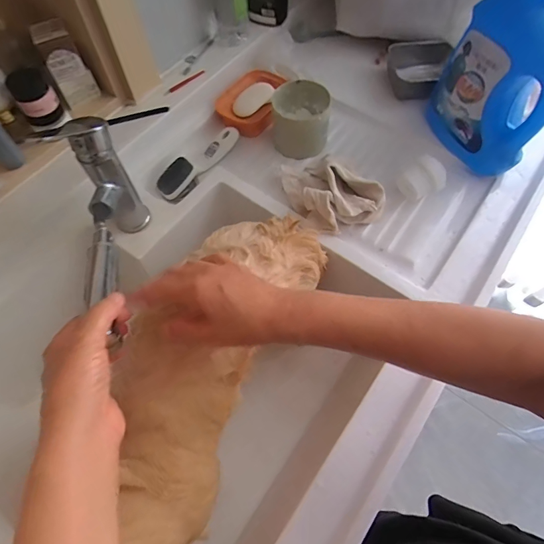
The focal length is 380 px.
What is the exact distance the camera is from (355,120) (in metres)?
0.684

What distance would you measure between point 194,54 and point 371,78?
1.078 feet

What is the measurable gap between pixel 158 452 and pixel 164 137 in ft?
1.570

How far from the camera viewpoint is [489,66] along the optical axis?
1.692 ft

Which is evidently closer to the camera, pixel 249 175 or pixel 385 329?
pixel 385 329

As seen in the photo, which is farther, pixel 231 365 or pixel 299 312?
pixel 231 365

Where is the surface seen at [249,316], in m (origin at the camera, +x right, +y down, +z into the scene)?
(-0.019, 0.039, 0.333)

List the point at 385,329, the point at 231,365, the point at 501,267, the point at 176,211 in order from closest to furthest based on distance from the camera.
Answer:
the point at 385,329 < the point at 231,365 < the point at 501,267 < the point at 176,211

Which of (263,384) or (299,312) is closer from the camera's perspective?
(299,312)

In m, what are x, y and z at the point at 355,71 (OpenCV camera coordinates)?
(0.158, -0.379, 0.721)

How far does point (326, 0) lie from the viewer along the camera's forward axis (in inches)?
28.88

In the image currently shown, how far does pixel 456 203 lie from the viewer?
609mm

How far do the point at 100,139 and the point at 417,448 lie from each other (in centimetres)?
139.8

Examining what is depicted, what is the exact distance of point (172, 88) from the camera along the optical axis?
64.7cm

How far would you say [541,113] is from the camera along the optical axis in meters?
0.526

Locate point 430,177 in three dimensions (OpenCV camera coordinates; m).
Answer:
(0.244, -0.145, 0.587)

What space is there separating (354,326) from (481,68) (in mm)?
447

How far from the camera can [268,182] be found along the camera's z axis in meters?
0.624

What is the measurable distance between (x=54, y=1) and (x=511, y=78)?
2.044 ft

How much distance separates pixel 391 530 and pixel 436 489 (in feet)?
3.122

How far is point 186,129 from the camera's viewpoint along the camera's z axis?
0.641 m

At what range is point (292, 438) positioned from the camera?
0.686 metres

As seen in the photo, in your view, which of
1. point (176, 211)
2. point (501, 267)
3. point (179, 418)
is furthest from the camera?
point (176, 211)
